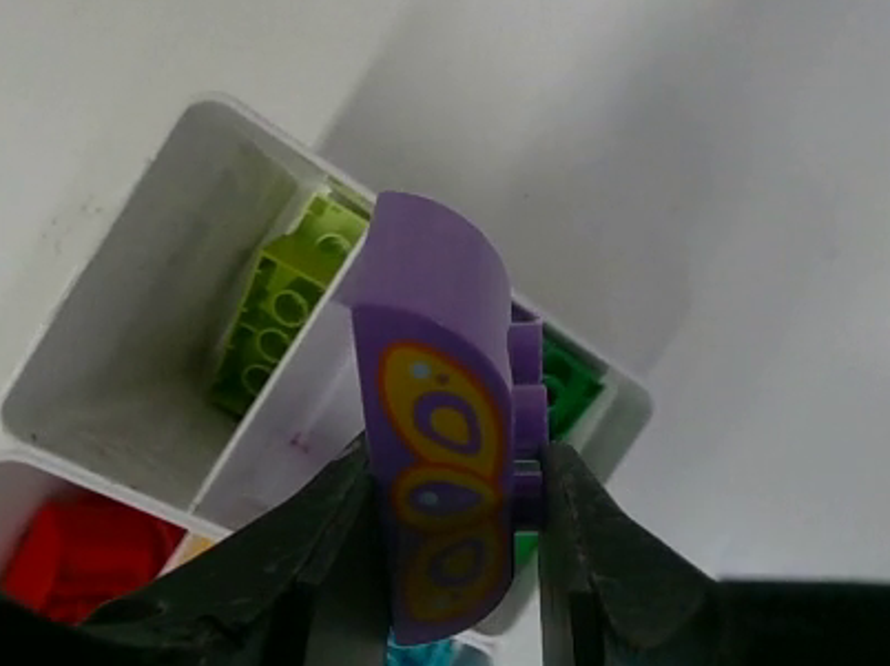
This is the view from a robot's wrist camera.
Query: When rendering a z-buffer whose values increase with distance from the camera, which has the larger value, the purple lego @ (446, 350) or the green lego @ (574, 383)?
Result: the green lego
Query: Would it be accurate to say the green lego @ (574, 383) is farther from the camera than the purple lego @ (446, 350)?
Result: yes
